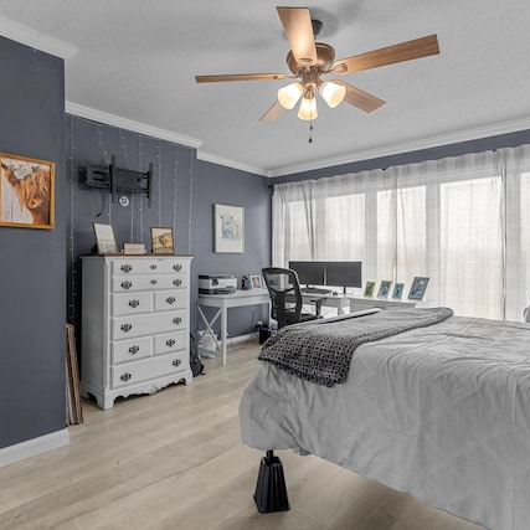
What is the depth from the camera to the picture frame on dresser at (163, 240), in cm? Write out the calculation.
Edge pixels: (162, 226), (162, 254)
Real span across the line of sight: about 28.2 cm
Span in pixels = 254 - 226 = 28 px
Focal length: about 390 px
Depth = focal length * real span / span in pixels = 390 * 28.2 / 28 = 392.8 cm
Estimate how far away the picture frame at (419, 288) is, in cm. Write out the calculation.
Edge pixels: (422, 276), (414, 300)
Real span across the line of sight: about 26.6 cm
Span in pixels = sqrt((422 - 414)^2 + (300 - 276)^2) = 25 px
Depth = focal length * real span / span in pixels = 390 * 26.6 / 25 = 415.0 cm
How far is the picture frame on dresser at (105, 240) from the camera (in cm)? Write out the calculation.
Edge pixels: (102, 223), (107, 254)
Real span across the line of sight: about 28.3 cm
Span in pixels = sqrt((107 - 102)^2 + (254 - 223)^2) = 31 px
Depth = focal length * real span / span in pixels = 390 * 28.3 / 31 = 356.0 cm
